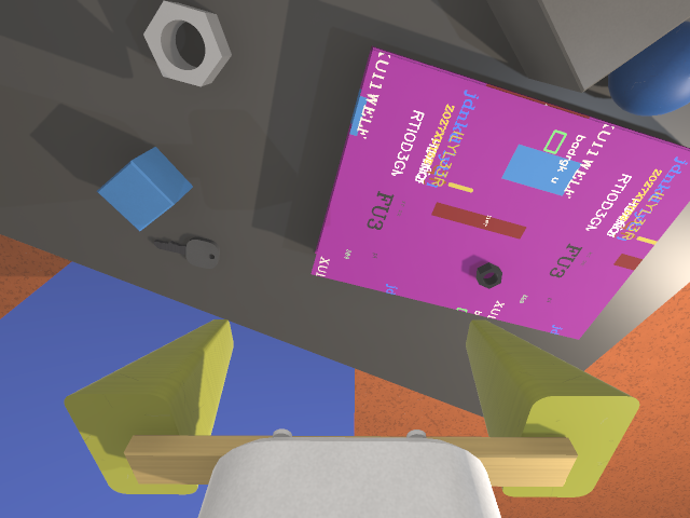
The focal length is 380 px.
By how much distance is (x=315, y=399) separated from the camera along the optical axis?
70.8 centimetres

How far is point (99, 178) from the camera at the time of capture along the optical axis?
9.21 inches

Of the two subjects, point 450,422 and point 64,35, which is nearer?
point 64,35

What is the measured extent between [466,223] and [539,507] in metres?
2.098

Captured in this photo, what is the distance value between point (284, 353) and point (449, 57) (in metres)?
0.662

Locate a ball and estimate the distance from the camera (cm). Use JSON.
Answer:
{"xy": [654, 76], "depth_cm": 16.5}

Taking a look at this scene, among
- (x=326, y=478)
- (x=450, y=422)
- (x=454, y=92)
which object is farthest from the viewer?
(x=450, y=422)

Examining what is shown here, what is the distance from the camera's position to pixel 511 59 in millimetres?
195

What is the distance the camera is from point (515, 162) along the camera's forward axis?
19.5 centimetres

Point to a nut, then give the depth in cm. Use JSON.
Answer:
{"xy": [492, 280], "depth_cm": 22.8}

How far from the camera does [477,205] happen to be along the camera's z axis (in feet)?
0.681

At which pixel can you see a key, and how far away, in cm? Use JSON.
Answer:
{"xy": [194, 250], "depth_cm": 25.4}

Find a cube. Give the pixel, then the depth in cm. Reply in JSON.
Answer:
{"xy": [146, 188], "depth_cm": 20.5}

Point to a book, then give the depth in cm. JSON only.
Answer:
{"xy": [493, 198], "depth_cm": 20.5}

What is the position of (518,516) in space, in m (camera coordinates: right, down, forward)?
(0.816, 1.213, 1.795)

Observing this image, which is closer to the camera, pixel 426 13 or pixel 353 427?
pixel 426 13

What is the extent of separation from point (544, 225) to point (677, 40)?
94 millimetres

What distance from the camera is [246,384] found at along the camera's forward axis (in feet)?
2.182

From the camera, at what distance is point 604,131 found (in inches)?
7.32

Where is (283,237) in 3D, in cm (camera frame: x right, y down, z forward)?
(-4.1, -1.4, 25.2)

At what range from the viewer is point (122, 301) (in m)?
0.682

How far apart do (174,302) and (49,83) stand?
0.583 metres
